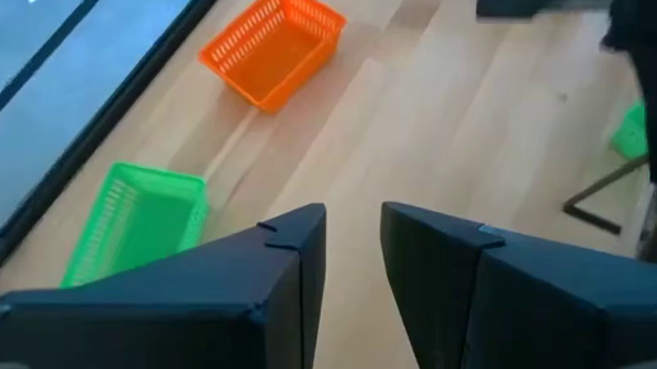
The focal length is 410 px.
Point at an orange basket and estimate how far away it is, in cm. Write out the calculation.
Position in the image: (273, 48)
Opposite edges: (233, 86), (318, 1)
Apparent size = √((318 − 233)² + (86 − 1)²) = 120 px
True size ≈ 15.4 cm
Distance = focal length × true size / apparent size = 410 × 15.4 / 120 = 52.6 cm
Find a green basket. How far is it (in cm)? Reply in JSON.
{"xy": [150, 206], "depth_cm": 49.0}
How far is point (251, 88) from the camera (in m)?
0.541
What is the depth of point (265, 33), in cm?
55.9
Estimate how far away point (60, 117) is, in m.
1.609
